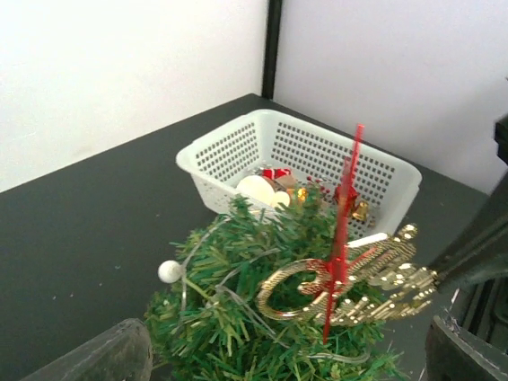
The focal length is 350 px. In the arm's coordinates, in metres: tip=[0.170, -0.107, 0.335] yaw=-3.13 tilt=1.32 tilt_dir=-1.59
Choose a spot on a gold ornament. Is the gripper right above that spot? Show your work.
Gold ornament: at (380, 256)
Going straight down, the gripper lands: below the picture
Error right in the picture ≈ 0.043 m
Error up in the picture ≈ 0.059 m
Picture right, in the arm's axes = (cos(yaw), sin(yaw)) = (cos(-3.13), sin(-3.13)) = (-1.000, -0.012)
Picture up, in the arm's axes = (-sin(yaw), cos(yaw)) = (0.012, -1.000)
Move = error right × picture right + error up × picture up = 0.043 × (-1.000, -0.012) + 0.059 × (0.012, -1.000) = (-0.042, -0.060) m
Goal = tip + move = (0.170, -0.107) + (-0.042, -0.060) = (0.128, -0.167) m
Distance to move = √((-0.042)² + (-0.060)²) = 0.073 m
Lined up (within 0.02 m)? 0.073 ≥ 0.02, so no
